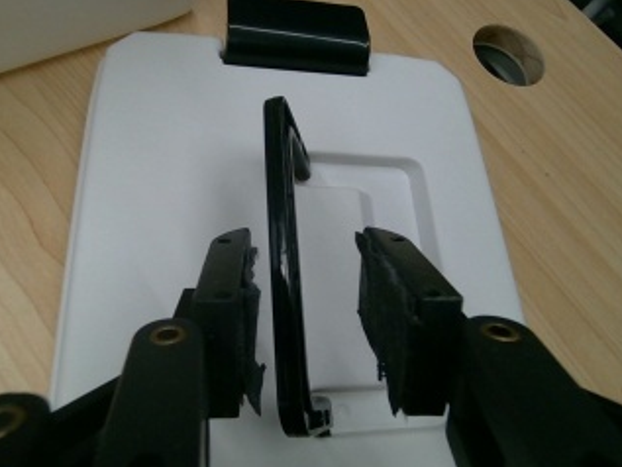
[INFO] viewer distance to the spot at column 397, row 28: 0.265 m
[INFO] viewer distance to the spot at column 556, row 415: 0.057 m
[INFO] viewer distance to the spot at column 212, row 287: 0.076 m
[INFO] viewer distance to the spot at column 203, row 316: 0.072 m
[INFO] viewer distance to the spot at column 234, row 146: 0.172 m
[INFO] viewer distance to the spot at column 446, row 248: 0.182 m
